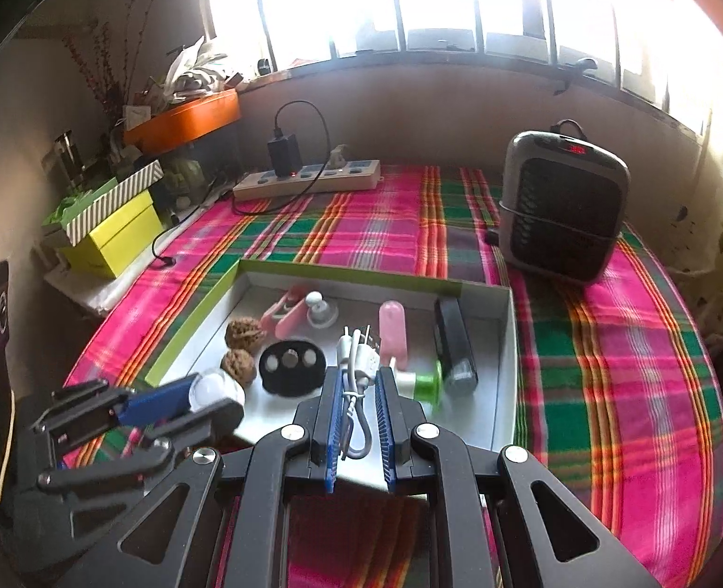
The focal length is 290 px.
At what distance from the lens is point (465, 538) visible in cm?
4.0

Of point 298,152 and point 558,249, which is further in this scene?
point 298,152

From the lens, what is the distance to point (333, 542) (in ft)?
0.380

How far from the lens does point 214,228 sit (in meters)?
0.402

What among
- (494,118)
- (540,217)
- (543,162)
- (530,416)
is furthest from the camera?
(494,118)

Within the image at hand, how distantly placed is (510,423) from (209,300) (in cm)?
24.1

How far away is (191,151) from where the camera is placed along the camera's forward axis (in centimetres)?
45.4

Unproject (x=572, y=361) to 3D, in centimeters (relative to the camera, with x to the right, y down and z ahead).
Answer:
(16.2, 5.0, 17.5)

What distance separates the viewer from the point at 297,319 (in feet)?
0.748

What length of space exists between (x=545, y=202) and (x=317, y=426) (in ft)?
0.755

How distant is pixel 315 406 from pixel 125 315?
346mm

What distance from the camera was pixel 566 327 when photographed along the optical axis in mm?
198

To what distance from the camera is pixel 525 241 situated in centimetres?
22.4

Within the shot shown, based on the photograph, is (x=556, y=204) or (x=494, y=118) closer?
(x=556, y=204)

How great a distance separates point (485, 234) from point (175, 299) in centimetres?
36.3

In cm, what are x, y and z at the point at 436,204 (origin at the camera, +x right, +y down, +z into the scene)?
(10.0, -12.0, 36.6)

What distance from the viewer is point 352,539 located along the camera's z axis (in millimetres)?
117

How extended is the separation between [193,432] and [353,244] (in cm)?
24.7

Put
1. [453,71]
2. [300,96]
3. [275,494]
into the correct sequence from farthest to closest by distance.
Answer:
1. [300,96]
2. [453,71]
3. [275,494]

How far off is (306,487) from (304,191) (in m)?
0.391

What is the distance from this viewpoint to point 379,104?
45.5cm

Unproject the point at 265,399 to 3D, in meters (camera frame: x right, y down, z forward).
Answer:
(-0.067, 0.074, 0.186)

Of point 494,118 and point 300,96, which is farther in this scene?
point 300,96
